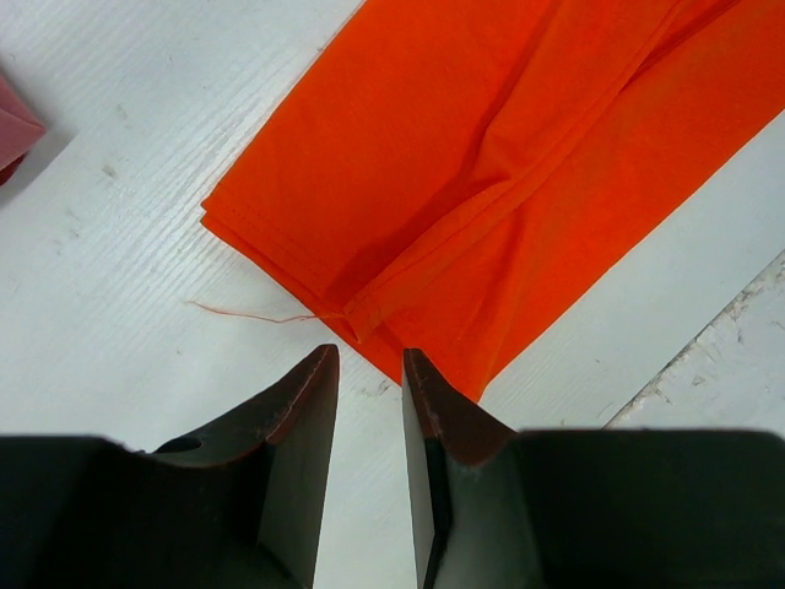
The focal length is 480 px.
from the fingertips, is the orange cloth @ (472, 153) under 9 in away
(A) Yes
(B) No
A
